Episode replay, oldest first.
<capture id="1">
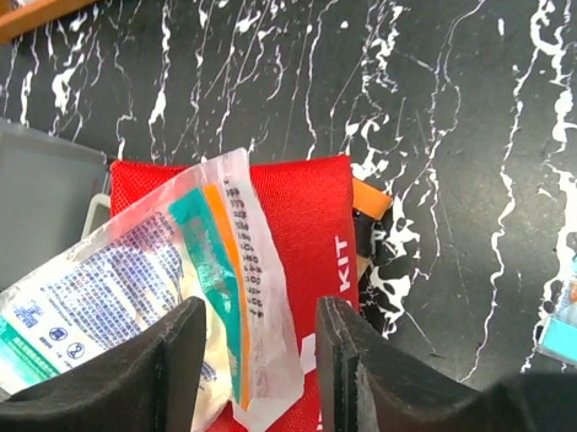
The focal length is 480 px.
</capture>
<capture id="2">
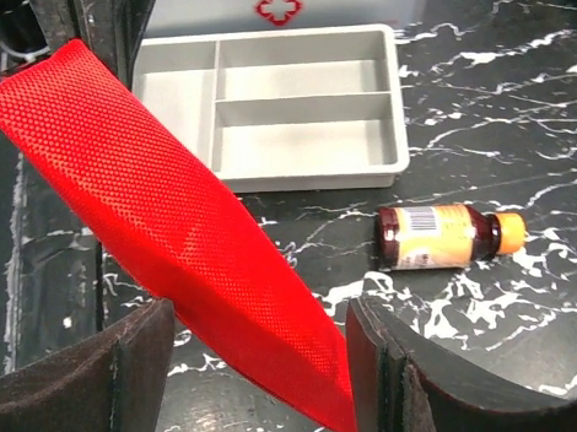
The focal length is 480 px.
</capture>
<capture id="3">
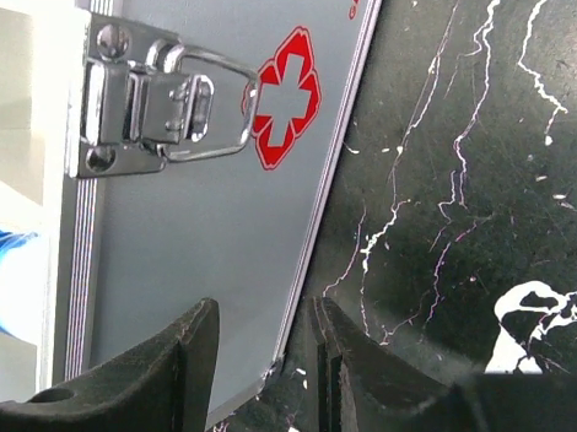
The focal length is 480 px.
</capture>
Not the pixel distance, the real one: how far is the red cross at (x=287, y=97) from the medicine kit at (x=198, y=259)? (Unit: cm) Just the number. 5.5
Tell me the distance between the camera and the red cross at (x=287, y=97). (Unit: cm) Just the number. 14.7
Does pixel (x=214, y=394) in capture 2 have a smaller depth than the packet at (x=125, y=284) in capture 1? no
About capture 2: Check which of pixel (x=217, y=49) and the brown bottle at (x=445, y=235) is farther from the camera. pixel (x=217, y=49)
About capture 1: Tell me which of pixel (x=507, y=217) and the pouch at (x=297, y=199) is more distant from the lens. pixel (x=507, y=217)
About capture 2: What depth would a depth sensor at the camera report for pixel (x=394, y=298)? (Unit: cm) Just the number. 34.6
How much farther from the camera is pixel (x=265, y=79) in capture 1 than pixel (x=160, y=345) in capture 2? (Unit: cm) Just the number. 24.4
